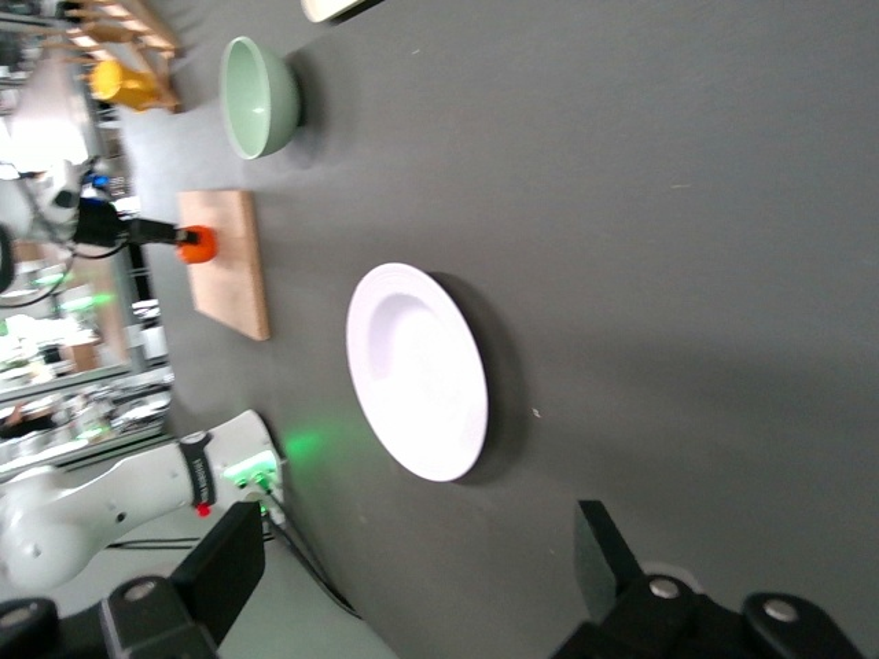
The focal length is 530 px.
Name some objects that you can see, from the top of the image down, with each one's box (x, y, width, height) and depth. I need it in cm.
- wooden dish rack: [30, 0, 151, 113], 100.9 cm
- green bowl: [221, 36, 78, 123], 67.1 cm
- yellow mug: [89, 59, 72, 52], 91.7 cm
- wooden cutting board: [179, 189, 90, 151], 93.8 cm
- white plate: [346, 264, 142, 218], 55.0 cm

